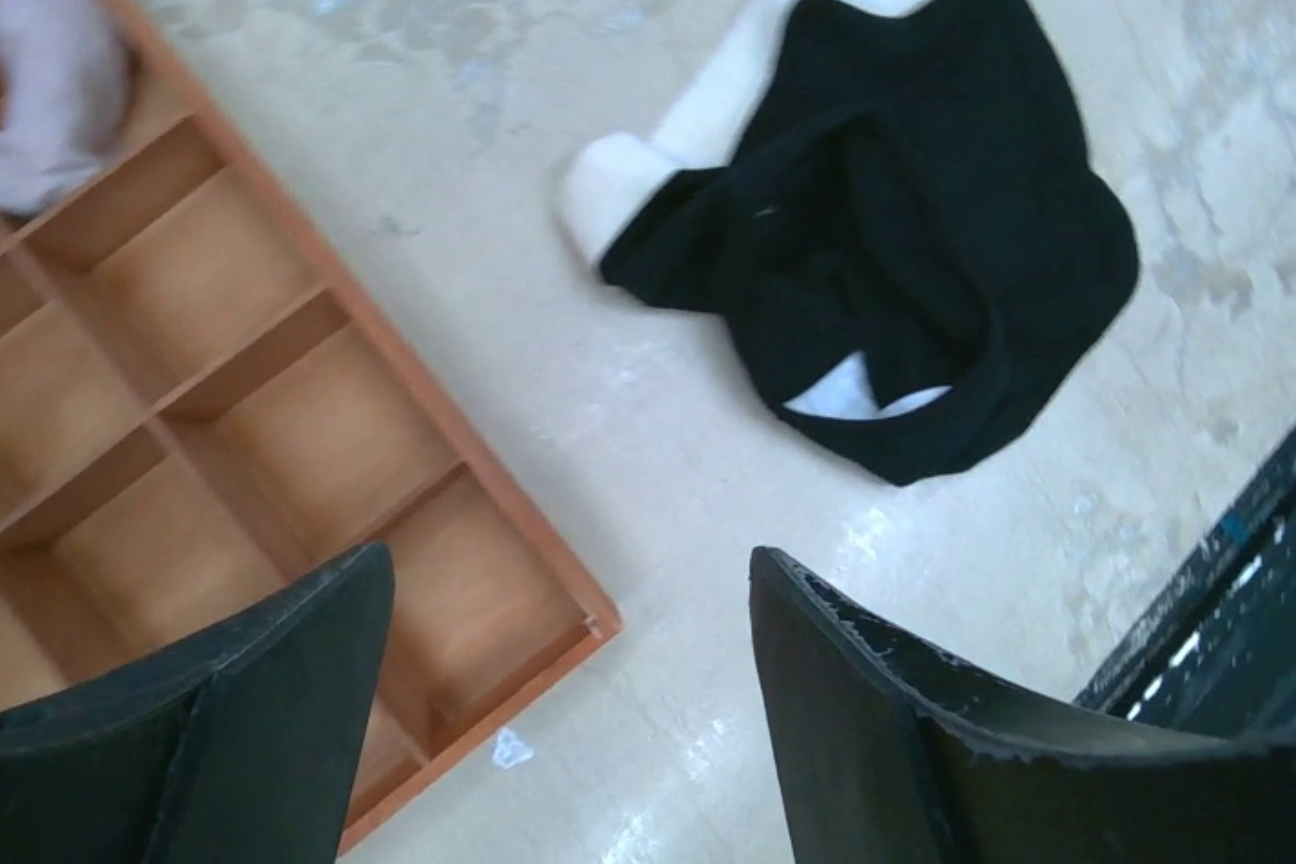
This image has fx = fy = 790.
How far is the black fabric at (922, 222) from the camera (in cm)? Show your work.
Real size ≈ 17.8 cm
Opposite edges: (765, 98), (1084, 350)
Apparent size = √((1084 - 765)² + (350 - 98)²) = 407 px
Depth = focal length · real size / apparent size = 790 · 17.8 / 407 = 34.6 cm
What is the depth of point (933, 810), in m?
0.066
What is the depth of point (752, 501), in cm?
34.8
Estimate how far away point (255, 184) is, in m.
0.296
